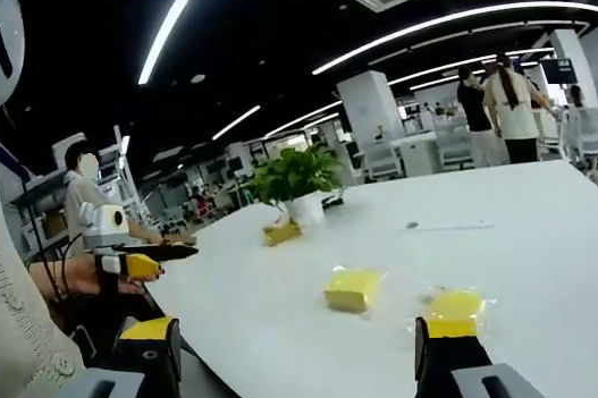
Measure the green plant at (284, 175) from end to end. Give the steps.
Real size ≈ 35.6 cm
Endpoints: (253, 183), (337, 162)
Apparent size = sqrt((337 - 253)^2 + (183 - 162)^2) = 87 px
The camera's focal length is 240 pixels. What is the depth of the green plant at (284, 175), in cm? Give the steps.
Distance = focal length * real size / apparent size = 240 * 35.6 / 87 = 98.2 cm
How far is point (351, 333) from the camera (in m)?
0.35
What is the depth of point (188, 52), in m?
2.32
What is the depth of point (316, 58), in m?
3.64
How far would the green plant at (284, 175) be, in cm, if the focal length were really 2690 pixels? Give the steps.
Distance = focal length * real size / apparent size = 2690 * 35.6 / 87 = 1100.7 cm
